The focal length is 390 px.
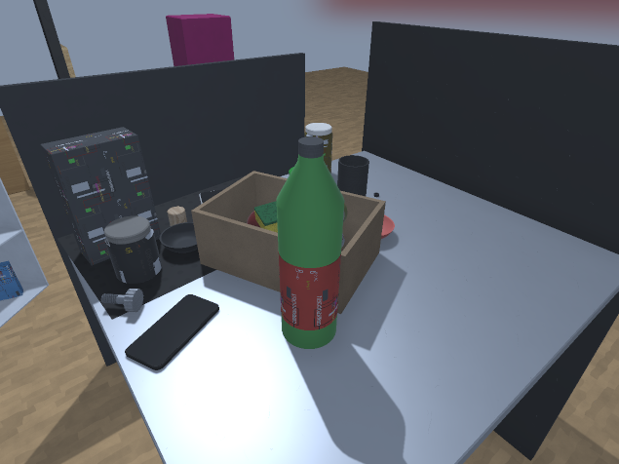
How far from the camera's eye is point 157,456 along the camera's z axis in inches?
46.27

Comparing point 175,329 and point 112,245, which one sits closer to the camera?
point 175,329

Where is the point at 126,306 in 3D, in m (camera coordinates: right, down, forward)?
(-0.298, 0.121, 0.637)

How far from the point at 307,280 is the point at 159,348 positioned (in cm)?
25.3

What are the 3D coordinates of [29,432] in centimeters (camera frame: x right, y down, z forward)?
(-88.2, 63.2, 123.5)

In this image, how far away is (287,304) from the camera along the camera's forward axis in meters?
0.56

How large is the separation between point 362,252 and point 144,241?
0.38m

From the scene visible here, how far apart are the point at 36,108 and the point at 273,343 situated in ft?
2.88

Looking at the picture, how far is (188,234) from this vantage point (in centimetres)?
84.3

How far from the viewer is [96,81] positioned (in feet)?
3.40

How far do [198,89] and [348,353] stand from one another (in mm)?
974

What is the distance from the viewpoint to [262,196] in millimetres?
866

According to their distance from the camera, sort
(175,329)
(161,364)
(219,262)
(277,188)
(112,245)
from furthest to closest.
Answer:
(277,188)
(219,262)
(112,245)
(175,329)
(161,364)

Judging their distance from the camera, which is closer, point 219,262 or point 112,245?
point 112,245

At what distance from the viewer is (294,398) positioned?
52.4cm

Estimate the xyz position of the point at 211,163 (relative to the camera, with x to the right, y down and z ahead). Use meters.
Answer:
(-0.341, -0.238, 1.352)

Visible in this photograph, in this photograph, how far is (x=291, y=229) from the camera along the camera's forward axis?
0.48 metres

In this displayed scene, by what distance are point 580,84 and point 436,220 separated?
0.38 metres

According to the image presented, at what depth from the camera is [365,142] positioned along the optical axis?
1.28 metres

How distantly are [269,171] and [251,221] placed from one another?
2.527 ft

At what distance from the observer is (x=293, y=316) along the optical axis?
0.56 meters

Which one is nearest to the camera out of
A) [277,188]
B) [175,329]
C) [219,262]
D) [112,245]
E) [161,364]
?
[161,364]
